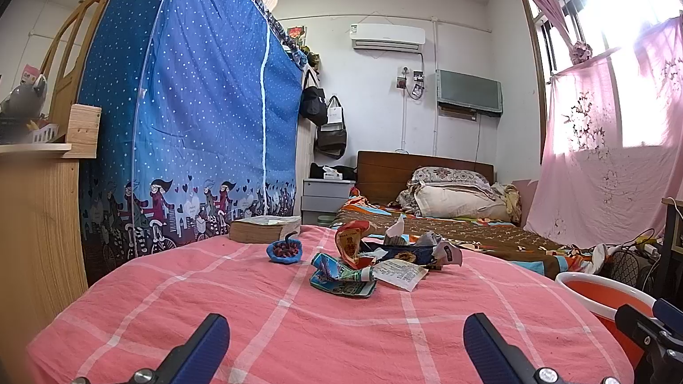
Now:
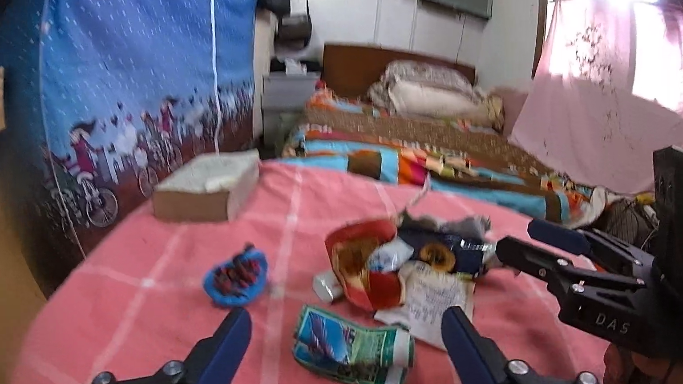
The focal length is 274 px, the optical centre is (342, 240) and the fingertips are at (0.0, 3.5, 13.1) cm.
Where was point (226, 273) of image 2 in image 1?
[280, 246]
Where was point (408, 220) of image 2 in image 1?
[389, 241]
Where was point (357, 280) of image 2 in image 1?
[352, 260]
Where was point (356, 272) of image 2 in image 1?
[351, 254]
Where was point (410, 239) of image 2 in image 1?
[389, 248]
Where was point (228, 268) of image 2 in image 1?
[282, 244]
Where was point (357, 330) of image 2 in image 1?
[345, 268]
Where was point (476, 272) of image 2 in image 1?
[428, 263]
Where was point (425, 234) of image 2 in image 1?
[399, 247]
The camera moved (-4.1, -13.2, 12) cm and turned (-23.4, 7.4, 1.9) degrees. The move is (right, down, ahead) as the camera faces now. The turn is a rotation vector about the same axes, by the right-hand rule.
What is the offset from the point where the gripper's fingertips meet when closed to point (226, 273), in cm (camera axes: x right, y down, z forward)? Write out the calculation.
Match in image 1: (280, 246)
Lens distortion: small
With the camera's turn undone = (280, 246) rotated by (23.4, -7.4, -1.9) degrees = (233, 129)
Shift in y = 129 - 273 = -144 px
Pixels from centre = 129 - 240 = -111 px
Depth = (focal length * move down - pixels from centre * move ahead) / shift = (274 * (-13.2) - (-111) * 12) / (-144) = (-3616.8 - (-1332)) / (-144) = -2284.8 / (-144) = 15.9 cm
Right of the camera ≈ -7.2 cm
Down from the camera ≈ 2.1 cm
Offset = (right, down, depth) - fingertips = (-7.2, 2.1, 15.9) - (0.0, 3.5, 13.1) = (-7.2, -1.4, 2.8) cm
Between the fingers? no
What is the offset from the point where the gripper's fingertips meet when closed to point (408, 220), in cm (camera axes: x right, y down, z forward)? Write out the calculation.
Match in image 1: (389, 241)
Lens distortion: small
With the camera's turn undone = (389, 241) rotated by (23.4, -7.4, -1.9) degrees = (353, 122)
Shift in y = 122 - 220 = -98 px
Pixels from centre = 122 - 240 = -118 px
Depth = (focal length * move down - pixels from centre * move ahead) / shift = (274 * (-13.2) - (-118) * 12) / (-98) = (-3616.8 - (-1416)) / (-98) = -2200.8 / (-98) = 22.5 cm
Right of the camera = (x - centre x) * depth / focal length = (408 - 342) * 22.5 / 274 = 5.4 cm
Down from the camera = (y - centre y) * depth / focal length = (220 - 240) * 22.5 / 274 = -1.6 cm
Offset = (right, down, depth) - fingertips = (5.4, -1.6, 22.5) - (0.0, 3.5, 13.1) = (5.4, -5.1, 9.4) cm
Between the fingers? no
